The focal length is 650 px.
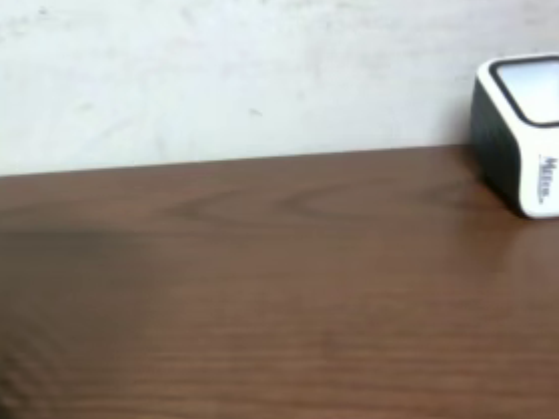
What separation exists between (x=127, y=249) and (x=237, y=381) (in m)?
0.17

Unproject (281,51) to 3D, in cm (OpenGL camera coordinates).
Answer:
(0.0, 13.7, -58.6)

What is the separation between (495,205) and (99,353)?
32.5 cm

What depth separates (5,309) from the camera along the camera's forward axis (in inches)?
16.36

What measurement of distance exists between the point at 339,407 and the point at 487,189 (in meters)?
0.28

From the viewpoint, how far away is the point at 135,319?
0.40 meters

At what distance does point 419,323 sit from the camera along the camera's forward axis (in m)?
0.40

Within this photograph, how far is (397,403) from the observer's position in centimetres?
33.6

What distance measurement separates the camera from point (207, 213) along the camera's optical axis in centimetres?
52.9

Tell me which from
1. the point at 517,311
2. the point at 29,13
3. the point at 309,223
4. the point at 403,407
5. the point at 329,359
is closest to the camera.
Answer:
the point at 403,407

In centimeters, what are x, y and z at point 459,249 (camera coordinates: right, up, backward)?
(12.4, -2.9, -47.1)

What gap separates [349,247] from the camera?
47.4cm

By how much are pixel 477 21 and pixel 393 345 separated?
334 mm

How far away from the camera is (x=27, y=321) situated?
0.40 meters

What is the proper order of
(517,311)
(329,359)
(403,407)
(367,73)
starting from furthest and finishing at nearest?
(367,73), (517,311), (329,359), (403,407)

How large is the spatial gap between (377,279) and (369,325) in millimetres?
51

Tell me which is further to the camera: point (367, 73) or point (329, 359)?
point (367, 73)

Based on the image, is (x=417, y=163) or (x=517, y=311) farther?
(x=417, y=163)

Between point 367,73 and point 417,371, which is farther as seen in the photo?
point 367,73

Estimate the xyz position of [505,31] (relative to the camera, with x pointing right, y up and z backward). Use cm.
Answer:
(19.1, 15.1, -59.6)

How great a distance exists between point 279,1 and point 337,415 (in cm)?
36.8

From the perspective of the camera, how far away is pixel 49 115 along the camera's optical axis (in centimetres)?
59.2

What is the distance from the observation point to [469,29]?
23.33 inches
